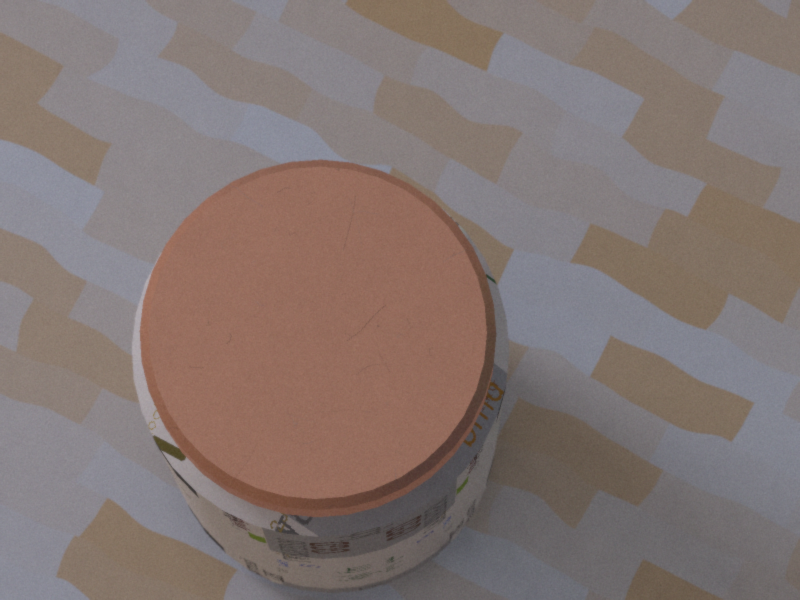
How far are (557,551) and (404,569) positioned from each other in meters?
0.043

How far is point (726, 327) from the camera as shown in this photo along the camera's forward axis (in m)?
0.789

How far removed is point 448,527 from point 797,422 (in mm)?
101

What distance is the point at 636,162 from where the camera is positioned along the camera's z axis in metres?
0.797

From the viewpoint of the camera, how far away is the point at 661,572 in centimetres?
77.7

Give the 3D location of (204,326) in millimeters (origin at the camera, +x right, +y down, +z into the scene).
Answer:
(-40, 5, 650)

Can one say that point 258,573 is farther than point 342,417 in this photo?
Yes

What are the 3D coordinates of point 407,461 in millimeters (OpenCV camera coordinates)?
(2, 33, 645)

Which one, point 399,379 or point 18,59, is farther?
point 18,59

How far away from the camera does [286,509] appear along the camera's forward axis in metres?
0.648

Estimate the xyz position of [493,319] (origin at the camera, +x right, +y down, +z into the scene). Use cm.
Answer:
(1.9, 0.4, 65.2)

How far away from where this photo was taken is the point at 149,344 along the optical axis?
65.0 centimetres

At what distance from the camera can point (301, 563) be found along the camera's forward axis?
0.713 m

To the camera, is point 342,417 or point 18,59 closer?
point 342,417

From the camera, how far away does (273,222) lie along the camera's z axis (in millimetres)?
655

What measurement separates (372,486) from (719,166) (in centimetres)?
19.0

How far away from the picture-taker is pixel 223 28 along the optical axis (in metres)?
0.804

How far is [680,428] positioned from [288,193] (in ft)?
0.547

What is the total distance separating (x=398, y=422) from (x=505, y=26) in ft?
0.611

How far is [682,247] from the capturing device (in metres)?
0.793

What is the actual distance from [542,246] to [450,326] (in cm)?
14.6
